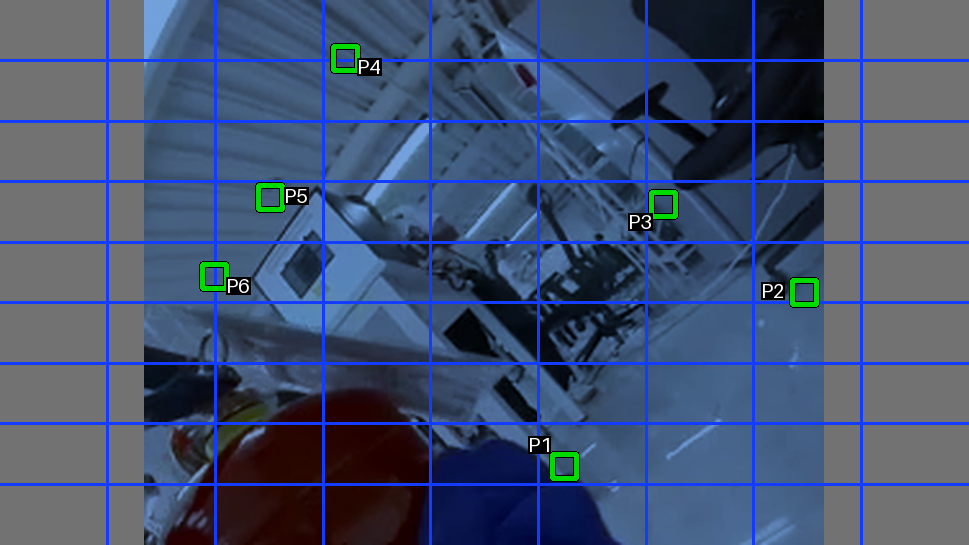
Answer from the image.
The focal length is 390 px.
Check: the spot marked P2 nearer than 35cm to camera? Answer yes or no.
no
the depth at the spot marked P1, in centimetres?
114
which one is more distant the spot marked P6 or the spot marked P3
spot marked P6
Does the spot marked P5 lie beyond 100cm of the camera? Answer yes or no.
yes
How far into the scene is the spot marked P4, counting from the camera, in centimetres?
287
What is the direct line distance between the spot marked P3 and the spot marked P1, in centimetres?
139
